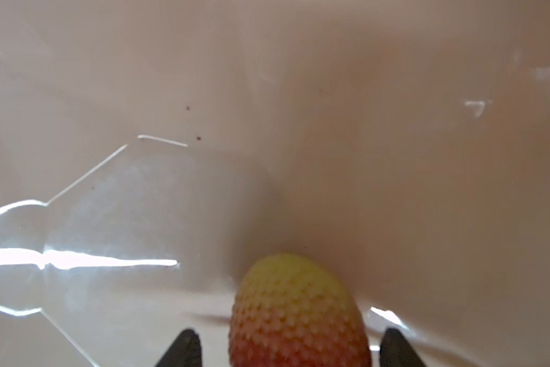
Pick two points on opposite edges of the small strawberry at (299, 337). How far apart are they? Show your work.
Actual size ≈ 3.6 cm
Endpoints: (229, 352), (364, 325)
Apparent size = sqrt((364 - 229)^2 + (352 - 325)^2) = 138 px
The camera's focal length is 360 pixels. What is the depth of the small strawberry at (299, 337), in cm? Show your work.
Depth = focal length * actual size / apparent size = 360 * 3.6 / 138 = 9.4 cm
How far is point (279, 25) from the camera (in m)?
0.077
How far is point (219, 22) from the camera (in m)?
0.077
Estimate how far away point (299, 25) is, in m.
0.077
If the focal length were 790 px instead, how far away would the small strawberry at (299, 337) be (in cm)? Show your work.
Depth = focal length * actual size / apparent size = 790 * 3.6 / 138 = 20.6 cm
